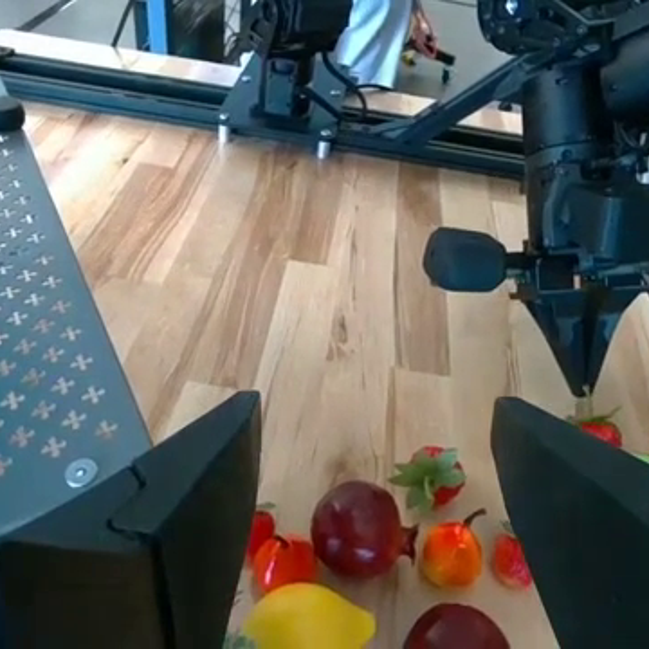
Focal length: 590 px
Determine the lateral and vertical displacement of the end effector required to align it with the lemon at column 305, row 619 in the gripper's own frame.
Left 20mm and down 153mm.

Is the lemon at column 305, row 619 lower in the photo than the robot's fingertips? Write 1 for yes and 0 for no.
1.

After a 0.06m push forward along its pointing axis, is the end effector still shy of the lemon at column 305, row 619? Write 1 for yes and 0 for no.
1

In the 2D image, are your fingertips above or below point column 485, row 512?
Above.

